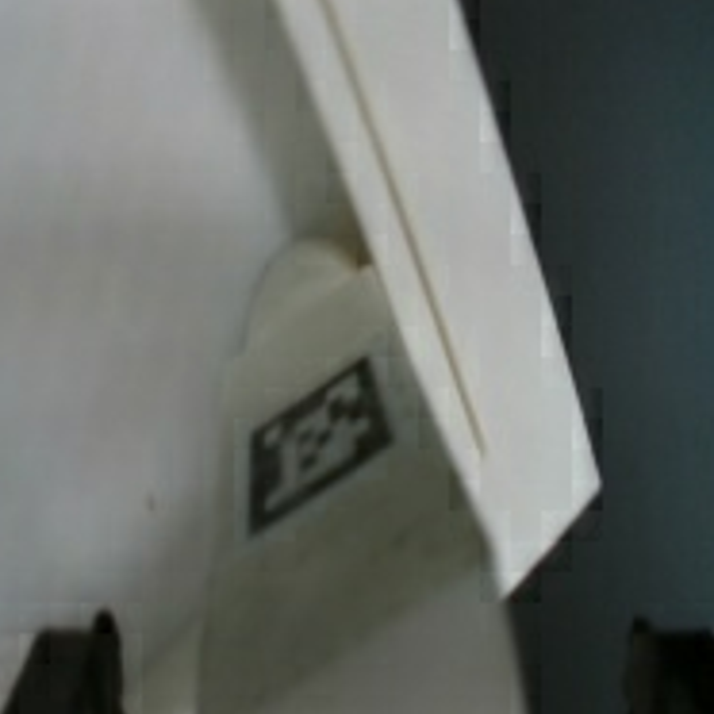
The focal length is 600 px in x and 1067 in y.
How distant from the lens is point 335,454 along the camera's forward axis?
0.079m

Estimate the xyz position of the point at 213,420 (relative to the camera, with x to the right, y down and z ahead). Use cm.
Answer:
(-3.5, 0.9, 14.8)

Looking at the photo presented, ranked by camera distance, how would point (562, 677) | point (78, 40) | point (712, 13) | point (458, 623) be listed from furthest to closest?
point (562, 677), point (712, 13), point (78, 40), point (458, 623)

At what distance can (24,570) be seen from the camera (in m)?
0.147

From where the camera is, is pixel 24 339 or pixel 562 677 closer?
pixel 24 339

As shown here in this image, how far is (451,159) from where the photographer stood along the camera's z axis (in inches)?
4.75

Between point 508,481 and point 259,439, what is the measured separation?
65 millimetres

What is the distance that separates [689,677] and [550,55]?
99 millimetres

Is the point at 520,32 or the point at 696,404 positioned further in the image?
the point at 696,404

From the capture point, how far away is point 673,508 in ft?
0.582

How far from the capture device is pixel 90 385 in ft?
0.465

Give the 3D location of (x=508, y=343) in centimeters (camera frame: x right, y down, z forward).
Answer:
(3.2, -0.2, 12.9)

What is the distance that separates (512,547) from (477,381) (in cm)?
2.5

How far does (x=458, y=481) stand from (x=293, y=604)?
0.063 feet

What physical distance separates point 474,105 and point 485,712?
7.7 cm

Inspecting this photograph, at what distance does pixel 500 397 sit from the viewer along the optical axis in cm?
13.1

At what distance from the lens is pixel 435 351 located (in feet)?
0.416

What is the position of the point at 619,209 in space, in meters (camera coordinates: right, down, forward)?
(0.068, -0.021, 0.159)

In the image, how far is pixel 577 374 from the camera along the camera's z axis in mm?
165

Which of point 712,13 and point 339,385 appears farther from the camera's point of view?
point 712,13

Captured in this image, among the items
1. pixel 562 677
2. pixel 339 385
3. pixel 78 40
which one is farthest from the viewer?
pixel 562 677

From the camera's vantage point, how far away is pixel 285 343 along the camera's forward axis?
0.111 meters

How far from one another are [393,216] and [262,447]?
4.4 centimetres
